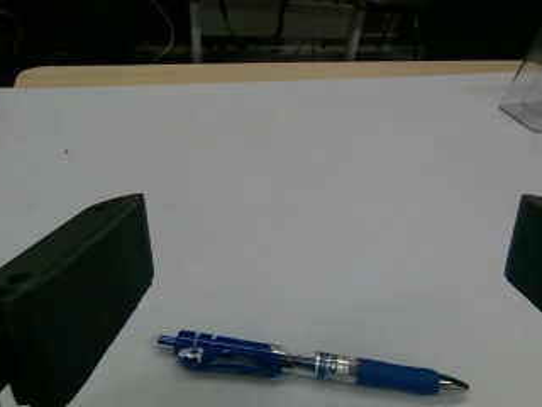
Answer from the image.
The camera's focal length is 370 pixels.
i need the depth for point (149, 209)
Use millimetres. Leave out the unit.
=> 252
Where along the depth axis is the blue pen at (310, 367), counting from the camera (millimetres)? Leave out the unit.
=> 172
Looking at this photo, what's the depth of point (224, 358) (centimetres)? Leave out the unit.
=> 17.4
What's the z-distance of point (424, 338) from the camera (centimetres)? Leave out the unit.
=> 19.3
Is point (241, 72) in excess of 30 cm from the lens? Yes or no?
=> yes
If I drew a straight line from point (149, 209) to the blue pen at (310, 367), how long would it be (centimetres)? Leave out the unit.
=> 14.6
